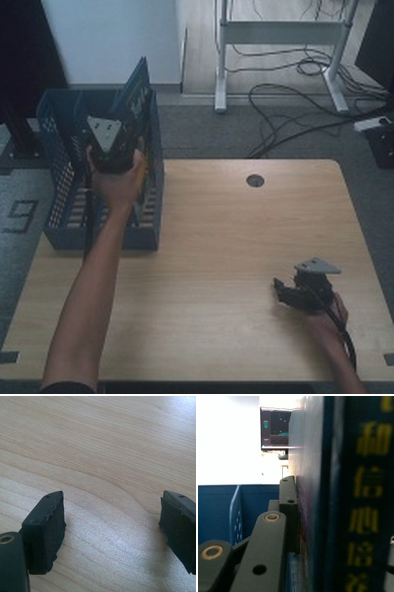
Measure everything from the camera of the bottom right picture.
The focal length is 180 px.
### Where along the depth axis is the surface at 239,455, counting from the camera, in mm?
The surface at 239,455 sits about 1534 millimetres away.

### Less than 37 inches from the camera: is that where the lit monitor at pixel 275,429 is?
Nope

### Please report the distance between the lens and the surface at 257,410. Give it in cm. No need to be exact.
That's 148 centimetres.

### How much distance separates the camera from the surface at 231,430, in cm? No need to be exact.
Roughly 144 centimetres.

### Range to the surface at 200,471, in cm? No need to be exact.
145 centimetres.

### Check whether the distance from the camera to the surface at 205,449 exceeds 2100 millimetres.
Nope

